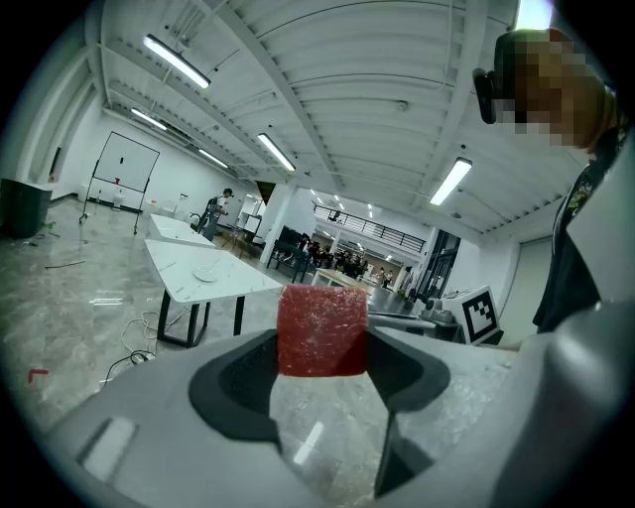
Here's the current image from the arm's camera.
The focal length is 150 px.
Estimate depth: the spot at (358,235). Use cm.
Approximately 576.2 centimeters
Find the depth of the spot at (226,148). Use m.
Approximately 3.764 meters
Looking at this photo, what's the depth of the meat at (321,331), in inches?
Approximately 3.5 inches
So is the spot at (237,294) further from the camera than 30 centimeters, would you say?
Yep
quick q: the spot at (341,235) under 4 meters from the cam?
Nope
